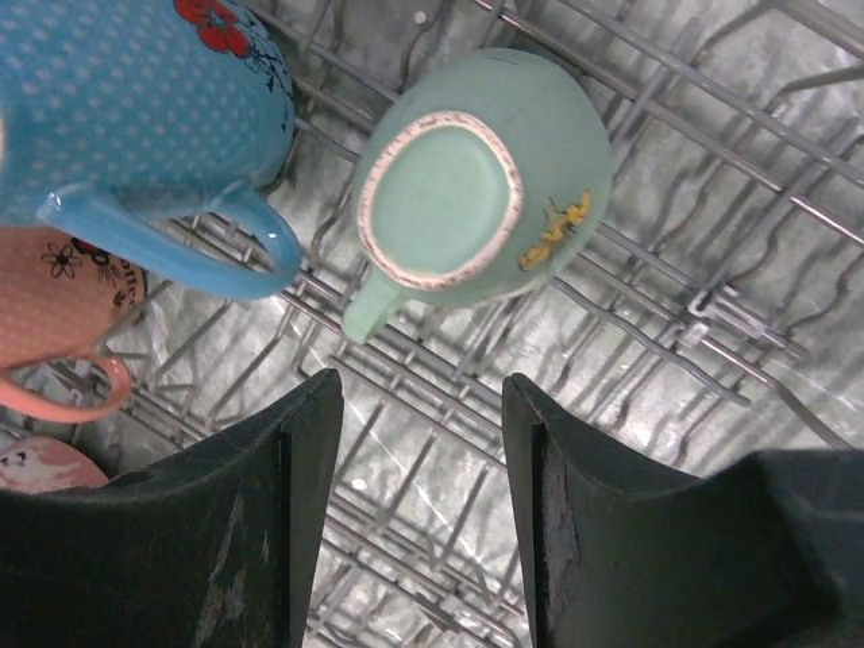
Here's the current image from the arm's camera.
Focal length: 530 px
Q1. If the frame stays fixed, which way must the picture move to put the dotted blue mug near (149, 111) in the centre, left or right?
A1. Right

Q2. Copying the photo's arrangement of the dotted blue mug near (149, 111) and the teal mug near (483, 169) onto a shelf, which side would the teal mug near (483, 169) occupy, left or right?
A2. Right

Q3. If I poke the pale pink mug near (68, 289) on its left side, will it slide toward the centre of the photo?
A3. Yes

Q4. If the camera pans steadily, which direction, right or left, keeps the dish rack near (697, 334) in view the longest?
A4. Right

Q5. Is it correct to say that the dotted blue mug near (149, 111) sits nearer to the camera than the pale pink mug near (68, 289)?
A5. Yes

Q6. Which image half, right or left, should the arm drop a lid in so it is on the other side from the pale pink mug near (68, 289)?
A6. Right

